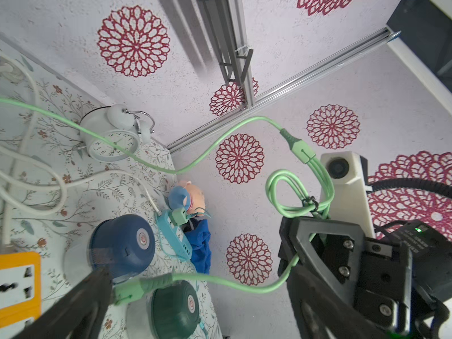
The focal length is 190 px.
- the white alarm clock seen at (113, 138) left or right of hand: left
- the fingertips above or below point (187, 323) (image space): above
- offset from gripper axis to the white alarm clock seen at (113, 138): left by 17.1 cm, down by 2.7 cm
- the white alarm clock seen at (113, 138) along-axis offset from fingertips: 28.2 cm
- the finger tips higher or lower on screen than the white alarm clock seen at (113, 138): lower
